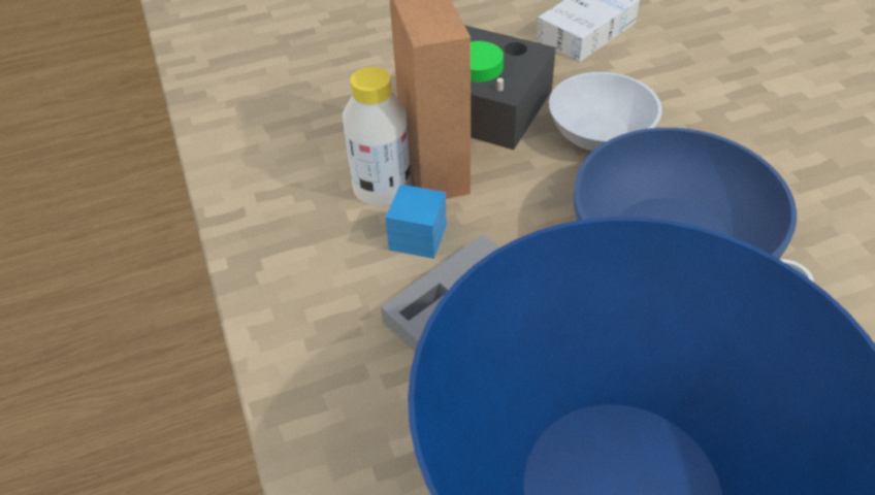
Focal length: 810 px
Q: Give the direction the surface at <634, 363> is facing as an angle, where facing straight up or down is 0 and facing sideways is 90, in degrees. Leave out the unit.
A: 57
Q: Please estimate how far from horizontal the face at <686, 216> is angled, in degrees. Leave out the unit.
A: 0
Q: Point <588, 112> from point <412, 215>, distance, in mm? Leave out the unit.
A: 225
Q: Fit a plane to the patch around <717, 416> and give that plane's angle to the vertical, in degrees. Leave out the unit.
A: 33
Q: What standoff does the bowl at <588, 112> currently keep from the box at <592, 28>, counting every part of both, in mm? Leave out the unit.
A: 62
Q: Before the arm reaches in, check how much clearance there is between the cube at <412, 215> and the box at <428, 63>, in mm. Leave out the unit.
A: 18
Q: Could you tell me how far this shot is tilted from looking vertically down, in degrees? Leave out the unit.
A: 42
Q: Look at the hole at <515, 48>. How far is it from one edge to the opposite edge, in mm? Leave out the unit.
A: 21
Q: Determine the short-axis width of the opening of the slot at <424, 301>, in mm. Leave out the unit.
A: 11
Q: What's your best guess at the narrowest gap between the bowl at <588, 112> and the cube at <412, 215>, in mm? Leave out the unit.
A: 129
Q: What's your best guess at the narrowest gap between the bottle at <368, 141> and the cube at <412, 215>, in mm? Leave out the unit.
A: 19
